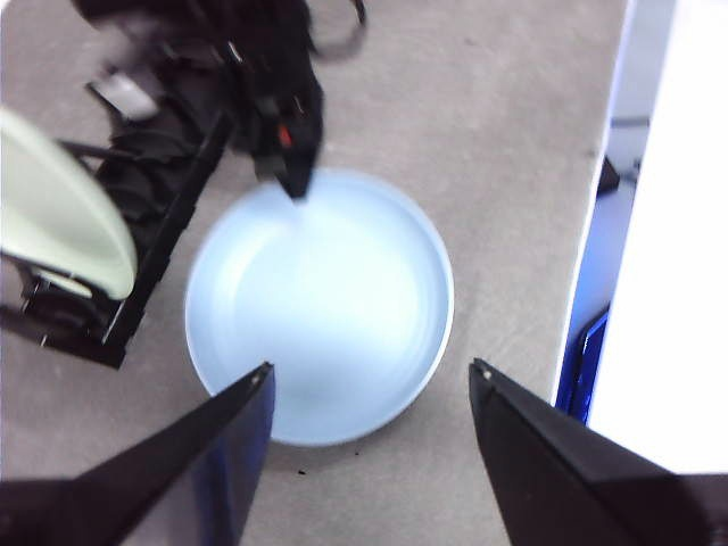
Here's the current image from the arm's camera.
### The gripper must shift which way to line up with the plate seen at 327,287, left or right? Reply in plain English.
Aligning the TCP with the plate seen at 327,287 requires a shift to the left.

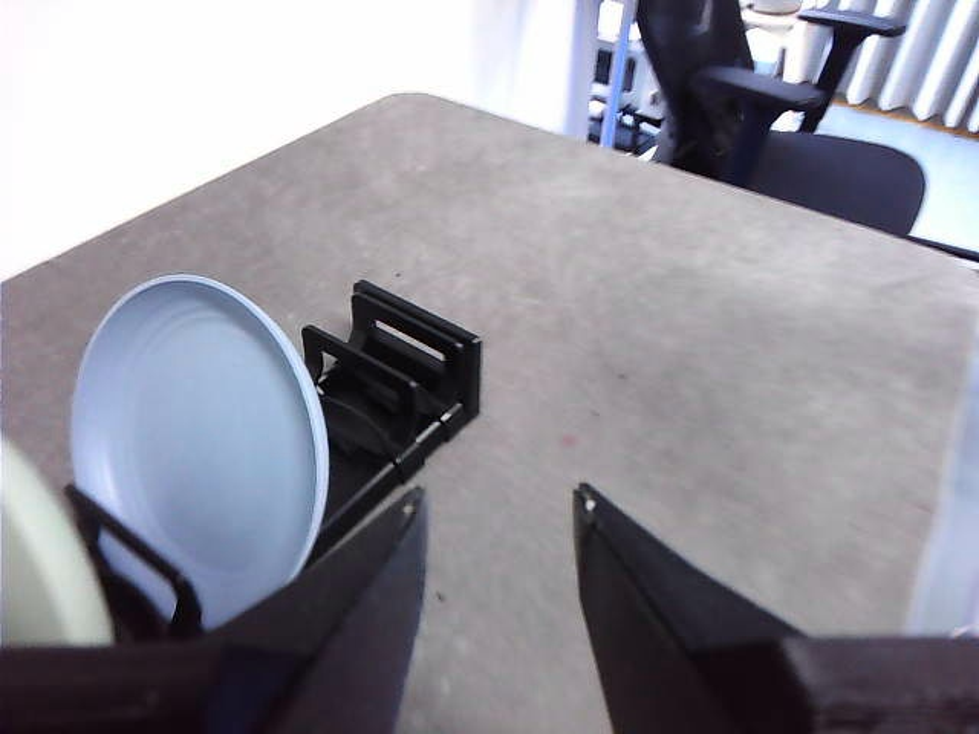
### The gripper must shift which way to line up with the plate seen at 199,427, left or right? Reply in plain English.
Aligning the TCP with the plate seen at 199,427 requires a shift to the left.

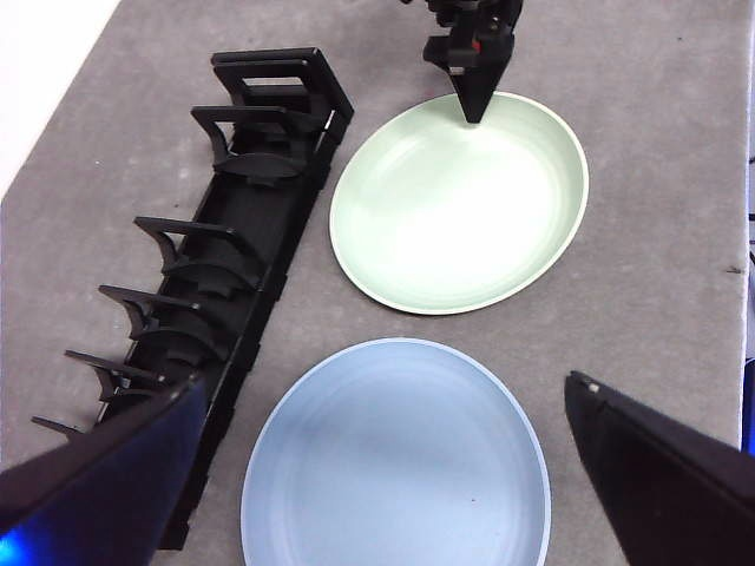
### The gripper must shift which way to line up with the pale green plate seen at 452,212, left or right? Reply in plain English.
Aligning the TCP with the pale green plate seen at 452,212 requires a shift to the right.

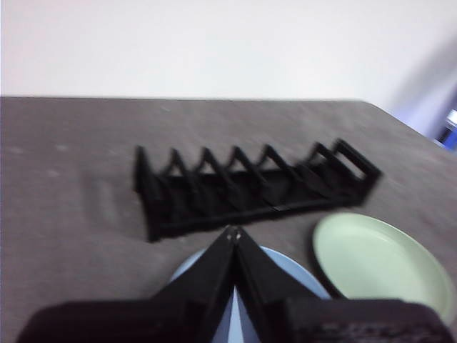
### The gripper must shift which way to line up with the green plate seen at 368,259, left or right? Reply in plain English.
Aligning the TCP with the green plate seen at 368,259 requires a shift to the right.

